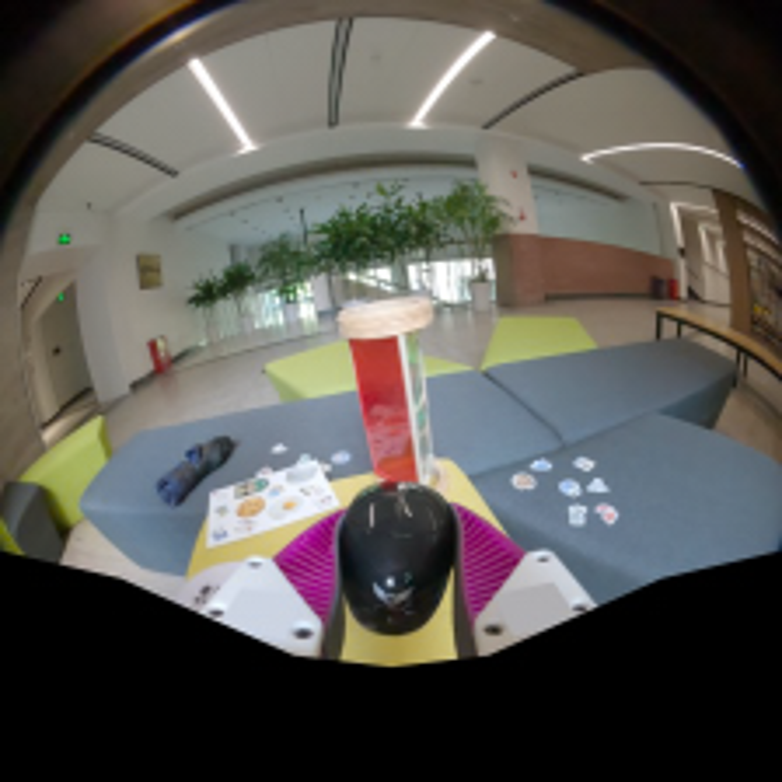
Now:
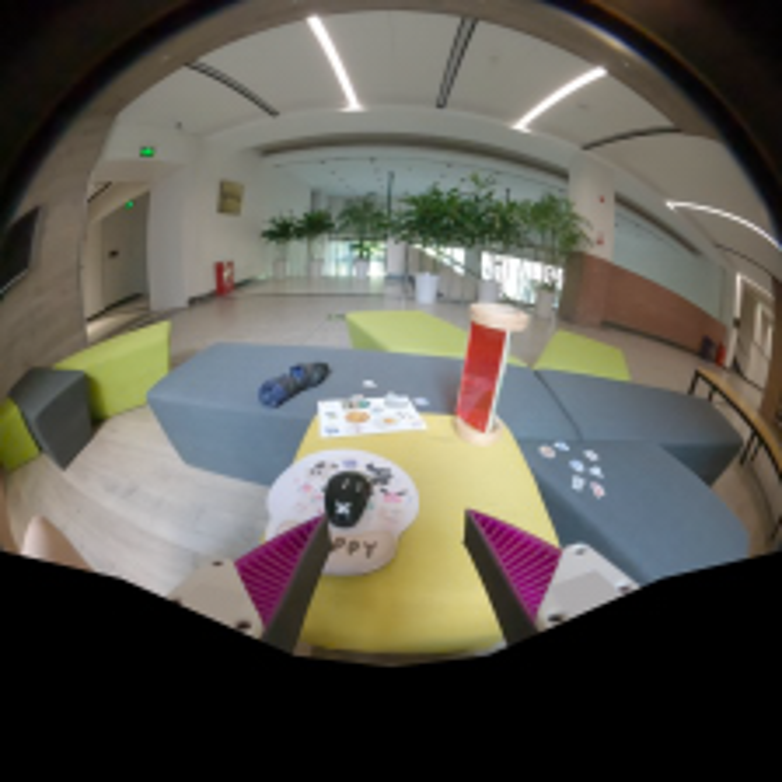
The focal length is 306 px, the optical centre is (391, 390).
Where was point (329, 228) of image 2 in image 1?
[251, 279]
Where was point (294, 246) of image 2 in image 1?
[222, 305]
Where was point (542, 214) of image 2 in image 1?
[457, 206]
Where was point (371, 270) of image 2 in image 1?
[302, 311]
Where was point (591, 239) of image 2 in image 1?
[513, 217]
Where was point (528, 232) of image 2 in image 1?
[447, 228]
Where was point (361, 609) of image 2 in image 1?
out of view
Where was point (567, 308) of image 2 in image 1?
[505, 295]
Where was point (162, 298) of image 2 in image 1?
[106, 389]
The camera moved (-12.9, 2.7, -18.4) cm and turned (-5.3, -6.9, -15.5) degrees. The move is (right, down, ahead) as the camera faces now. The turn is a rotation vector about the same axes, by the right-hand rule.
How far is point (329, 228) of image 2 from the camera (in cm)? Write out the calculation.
In image 1: (251, 279)
Lens distortion: too large to triangulate
Estimated depth: about 551.5 cm
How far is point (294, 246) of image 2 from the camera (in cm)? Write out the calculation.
In image 1: (222, 305)
Lens distortion: too large to triangulate
Estimated depth: about 576.9 cm
